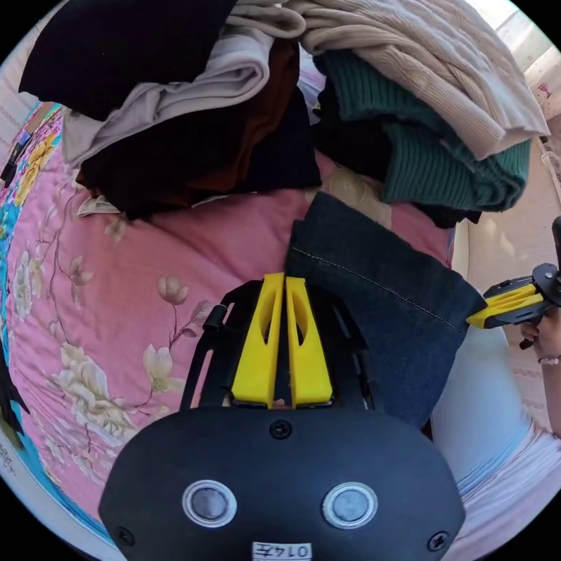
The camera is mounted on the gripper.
### what depth is point [287, 207] at
209 mm.

### What's the camera's distance to point [301, 204]?
212 mm.

### Tell me the distance between point [221, 284] and point [388, 131].
231 mm.

### Point [132, 285] is how far from the camera?
192 mm.

### Checking: how far is point [221, 284] from my camera right now?
193 mm.

### What's the depth to point [407, 227]?
211 mm.

### please estimate depth for point [286, 144]
180 mm.

### Distance between point [286, 144] and point [132, 285] please
231 mm.

